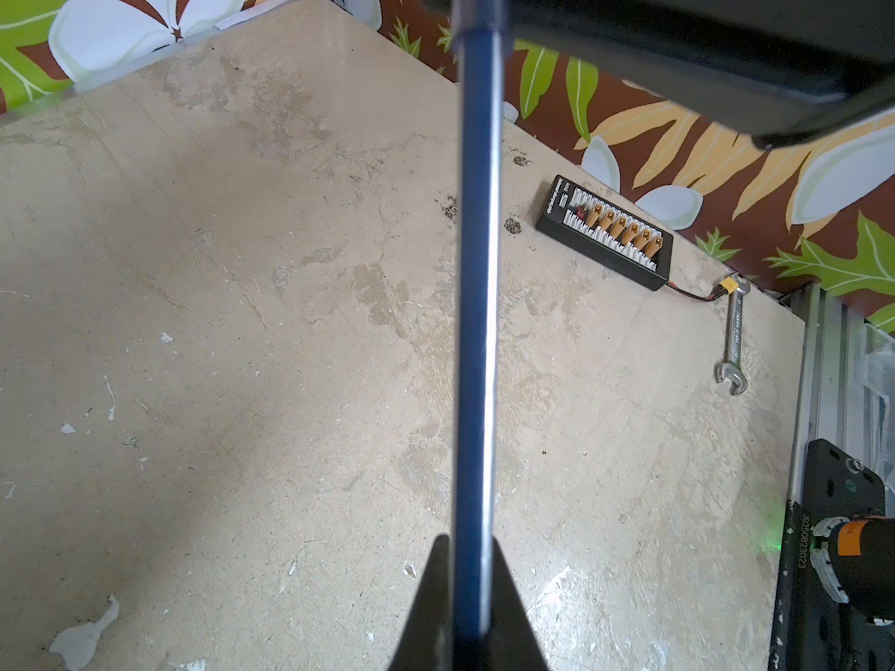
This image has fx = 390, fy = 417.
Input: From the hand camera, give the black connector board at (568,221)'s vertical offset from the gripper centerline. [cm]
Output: 1.3 centimetres up
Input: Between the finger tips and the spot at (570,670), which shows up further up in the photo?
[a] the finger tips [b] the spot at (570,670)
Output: [a] the finger tips
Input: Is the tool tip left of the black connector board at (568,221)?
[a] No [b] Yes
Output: [b] Yes
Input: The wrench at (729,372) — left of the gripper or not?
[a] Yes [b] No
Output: [b] No
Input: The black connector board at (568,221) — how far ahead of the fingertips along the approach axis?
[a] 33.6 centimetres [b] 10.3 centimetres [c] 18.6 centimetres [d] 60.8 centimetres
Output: [a] 33.6 centimetres
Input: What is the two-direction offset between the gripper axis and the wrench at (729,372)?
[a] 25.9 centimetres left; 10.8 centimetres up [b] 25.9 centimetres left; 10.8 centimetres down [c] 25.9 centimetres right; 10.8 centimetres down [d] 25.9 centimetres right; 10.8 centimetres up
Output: [c] 25.9 centimetres right; 10.8 centimetres down
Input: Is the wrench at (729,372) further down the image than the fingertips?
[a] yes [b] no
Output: [b] no
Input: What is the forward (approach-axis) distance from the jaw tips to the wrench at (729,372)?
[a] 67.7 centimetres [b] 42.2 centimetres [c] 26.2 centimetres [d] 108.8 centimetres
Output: [c] 26.2 centimetres
